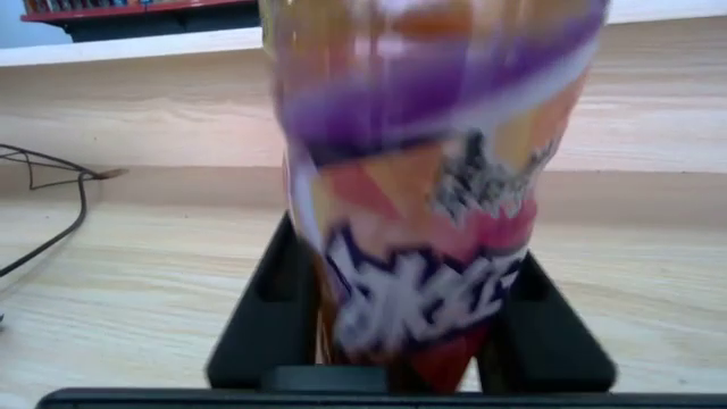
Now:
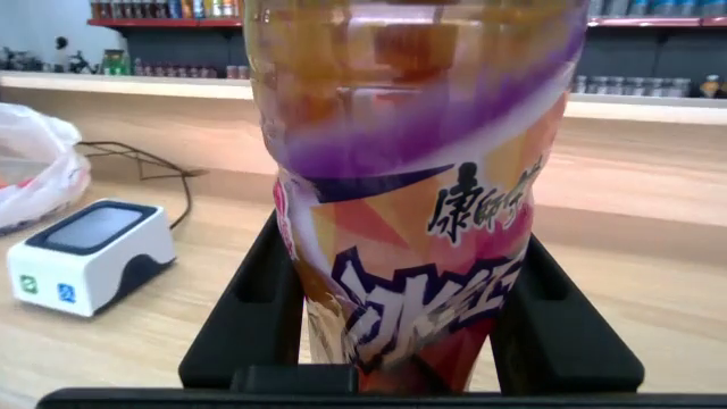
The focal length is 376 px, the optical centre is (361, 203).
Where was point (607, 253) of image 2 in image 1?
[706, 238]
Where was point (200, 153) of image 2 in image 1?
[116, 148]
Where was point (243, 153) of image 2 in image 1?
[175, 142]
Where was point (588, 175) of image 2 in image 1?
[645, 124]
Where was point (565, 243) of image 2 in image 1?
[634, 227]
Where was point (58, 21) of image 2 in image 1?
out of view
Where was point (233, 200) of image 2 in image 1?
[147, 206]
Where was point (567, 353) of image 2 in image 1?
on the gripper
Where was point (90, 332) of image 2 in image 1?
out of view
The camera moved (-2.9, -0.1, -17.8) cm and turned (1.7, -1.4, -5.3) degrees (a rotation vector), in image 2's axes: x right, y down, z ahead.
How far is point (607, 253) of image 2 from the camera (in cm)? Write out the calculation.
Same point in image 1: (706, 238)
Lens distortion: small
Without the rotation = (706, 238) rotated by (-1.7, 1.4, 5.3) degrees = (720, 283)
Disparity in x = 720 − 607 = 113 px
Pixels from centre = 720 − 361 = 359 px
Depth = (focal length × move right − pixels from centre × move ahead) / disparity = (376 × (-2.9) − 359 × (-17.8)) / 113 = (-1090.4 − (-6390.2)) / 113 = 5299.8 / 113 = 46.9 cm
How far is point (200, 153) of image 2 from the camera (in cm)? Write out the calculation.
Same point in image 1: (116, 148)
Lens distortion: small
Without the rotation = (116, 148) rotated by (-1.7, 1.4, 5.3) degrees = (135, 139)
Disparity in x = 135 − 200 = -65 px
Pixels from centre = 135 − 361 = -226 px
Depth = (focal length × move right − pixels from centre × move ahead) / disparity = (376 × (-2.9) − (-226) × (-17.8)) / (-65) = (-1090.4 − 4022.8) / (-65) = -5113.2 / (-65) = 78.7 cm
